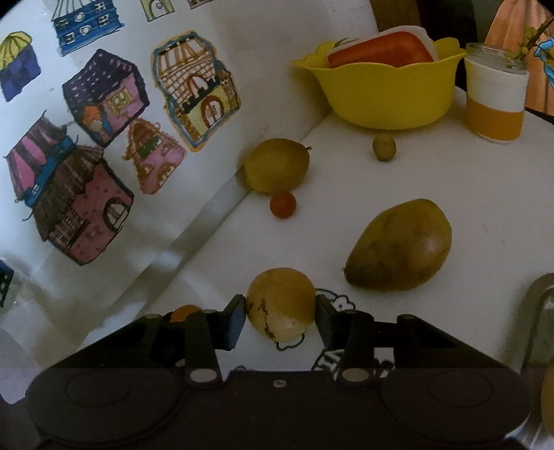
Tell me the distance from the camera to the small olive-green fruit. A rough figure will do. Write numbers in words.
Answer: nine inches
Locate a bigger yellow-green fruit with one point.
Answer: (x=277, y=165)
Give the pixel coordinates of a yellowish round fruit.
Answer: (x=281, y=303)
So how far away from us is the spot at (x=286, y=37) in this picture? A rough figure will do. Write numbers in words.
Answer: ten inches
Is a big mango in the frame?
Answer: yes
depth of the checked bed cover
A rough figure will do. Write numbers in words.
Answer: not in this picture
